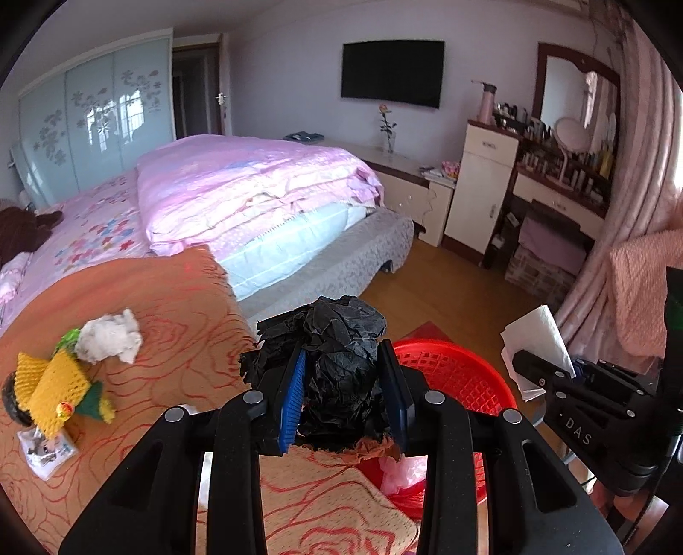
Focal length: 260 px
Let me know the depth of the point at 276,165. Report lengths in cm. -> Somewhere near 76.7 cm.
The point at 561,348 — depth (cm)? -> I'd say 13.3 cm.
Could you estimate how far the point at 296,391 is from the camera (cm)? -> Around 8.4 cm.
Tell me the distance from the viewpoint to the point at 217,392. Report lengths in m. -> Close to 0.188 m.
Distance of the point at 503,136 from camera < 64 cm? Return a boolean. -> False
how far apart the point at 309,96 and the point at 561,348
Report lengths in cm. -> Just about 279.2 cm.
